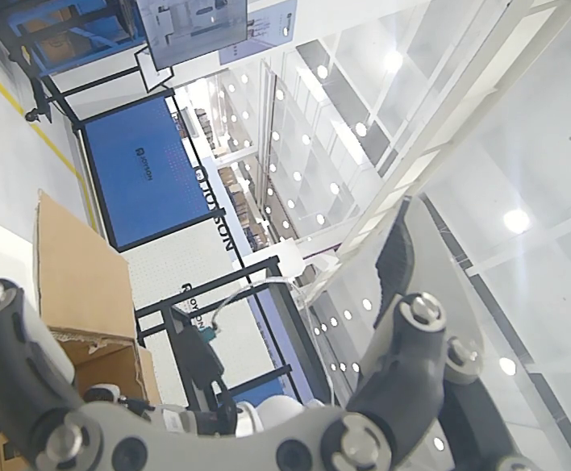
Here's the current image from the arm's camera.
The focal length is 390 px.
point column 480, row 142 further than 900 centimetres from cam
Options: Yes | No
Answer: No
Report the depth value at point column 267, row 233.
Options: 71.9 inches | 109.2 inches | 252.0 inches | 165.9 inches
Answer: 252.0 inches
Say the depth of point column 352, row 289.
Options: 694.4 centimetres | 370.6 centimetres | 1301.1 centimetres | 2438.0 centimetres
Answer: 694.4 centimetres
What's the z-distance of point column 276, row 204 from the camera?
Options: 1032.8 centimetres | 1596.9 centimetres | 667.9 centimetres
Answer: 667.9 centimetres
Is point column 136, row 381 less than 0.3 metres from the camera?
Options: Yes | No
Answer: No
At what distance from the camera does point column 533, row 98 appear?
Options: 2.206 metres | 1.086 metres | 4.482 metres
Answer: 4.482 metres
